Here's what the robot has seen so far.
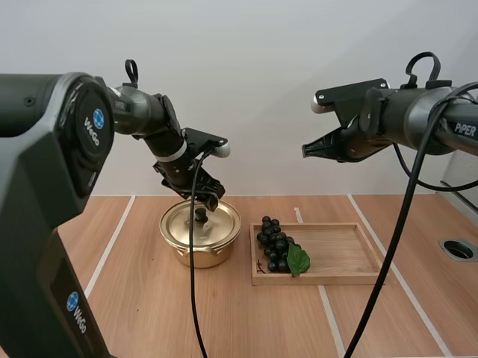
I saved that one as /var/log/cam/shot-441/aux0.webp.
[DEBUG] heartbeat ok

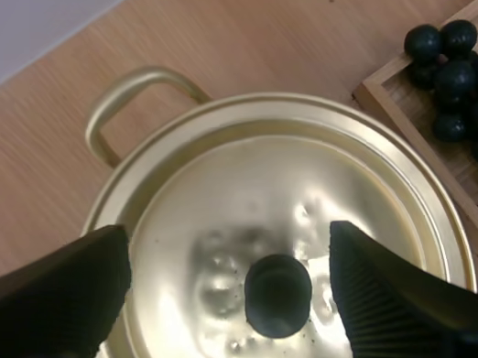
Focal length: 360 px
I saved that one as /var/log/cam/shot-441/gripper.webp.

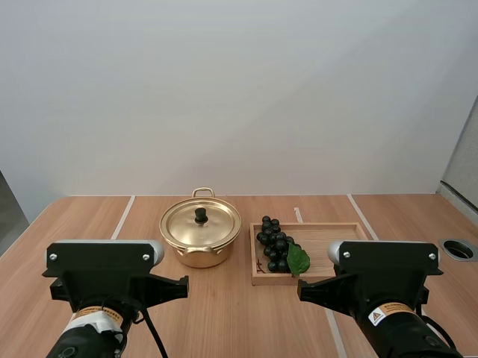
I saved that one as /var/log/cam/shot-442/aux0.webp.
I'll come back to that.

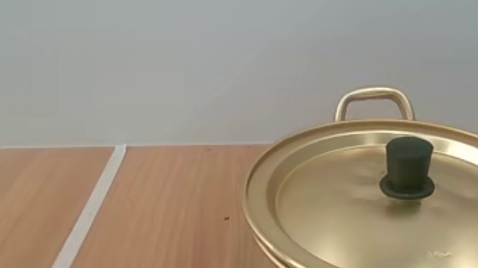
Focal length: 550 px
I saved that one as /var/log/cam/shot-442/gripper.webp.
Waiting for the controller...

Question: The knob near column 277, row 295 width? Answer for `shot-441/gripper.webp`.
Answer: 2.4 centimeters

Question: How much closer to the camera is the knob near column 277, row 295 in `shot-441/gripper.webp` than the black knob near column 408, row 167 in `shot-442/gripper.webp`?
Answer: 14.7 centimeters

